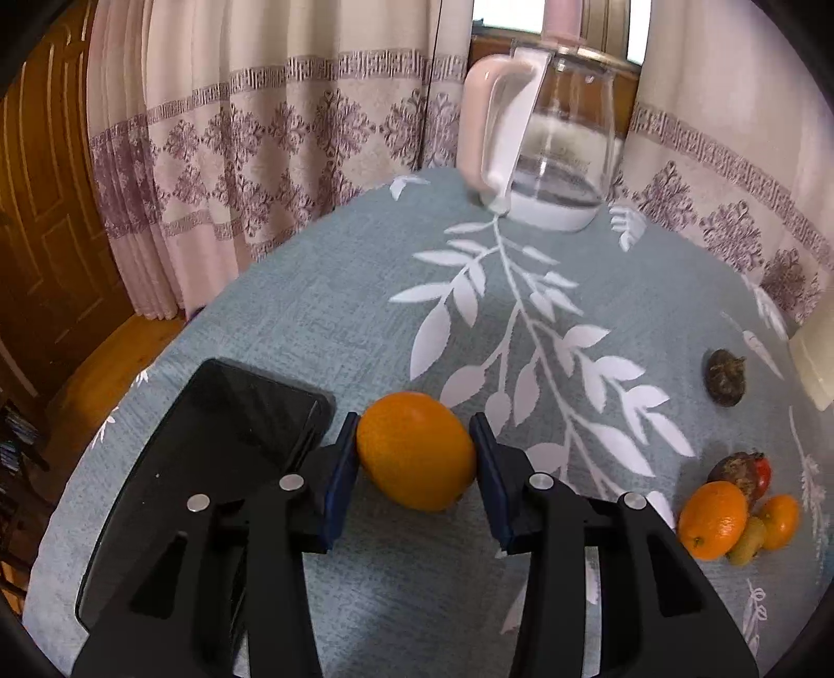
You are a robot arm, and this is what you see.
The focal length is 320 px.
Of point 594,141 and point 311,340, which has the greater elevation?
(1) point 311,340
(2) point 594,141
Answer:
(2)
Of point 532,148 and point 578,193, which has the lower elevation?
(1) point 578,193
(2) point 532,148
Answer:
(1)
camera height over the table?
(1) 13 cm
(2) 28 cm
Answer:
(1)
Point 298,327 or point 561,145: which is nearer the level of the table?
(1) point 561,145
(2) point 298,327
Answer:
(2)
